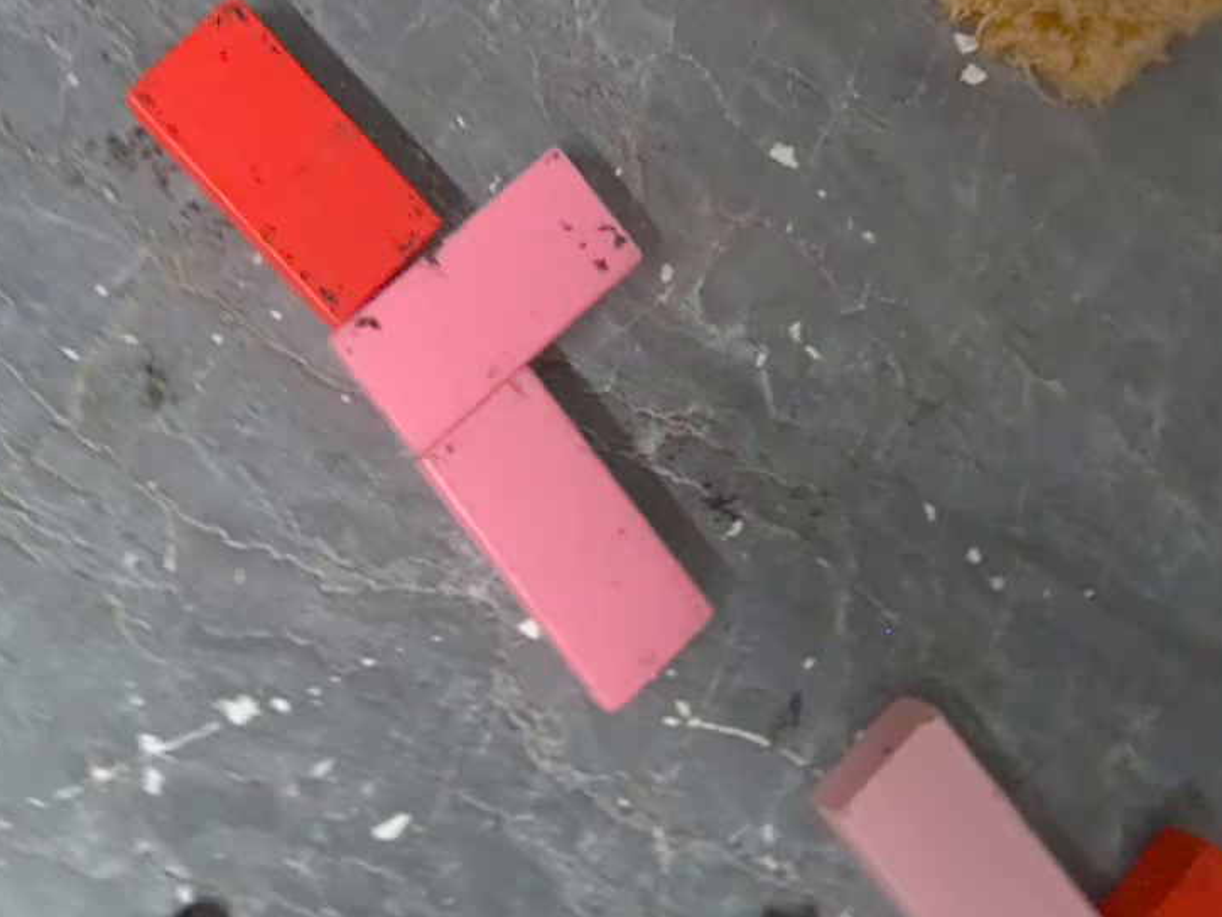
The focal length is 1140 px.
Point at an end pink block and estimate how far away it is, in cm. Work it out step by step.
Pixel: (573, 546)
Edge pixels: (471, 414), (666, 667)
Size in pixels = sqrt((666 - 471)^2 + (667 - 414)^2) = 319 px
Actual size ≈ 6.0 cm
Distance = focal length * actual size / size in pixels = 1140 * 6.0 / 319 = 21.4 cm
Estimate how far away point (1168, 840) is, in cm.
24.5
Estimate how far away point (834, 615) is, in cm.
24.5
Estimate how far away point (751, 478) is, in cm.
24.7
